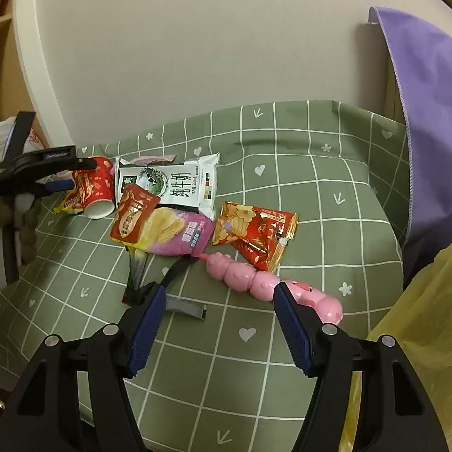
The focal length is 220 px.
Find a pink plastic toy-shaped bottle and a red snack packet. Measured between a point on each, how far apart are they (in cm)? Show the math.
Pink plastic toy-shaped bottle: pixel (241, 276), depth ≈ 18.5 cm
Red snack packet: pixel (260, 233), depth ≈ 21.8 cm
Gap in the image plane ≈ 4.5 cm
Depth gap = 21.8 - 18.5 = 3.3 cm
Straight-line distance = sqrt(gap in the image plane^2 + depth gap^2) = sqrt(4.5^2 + 3.3^2) = 5.6 cm
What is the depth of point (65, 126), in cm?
35.1
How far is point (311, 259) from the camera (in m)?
0.203
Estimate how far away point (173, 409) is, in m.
0.132
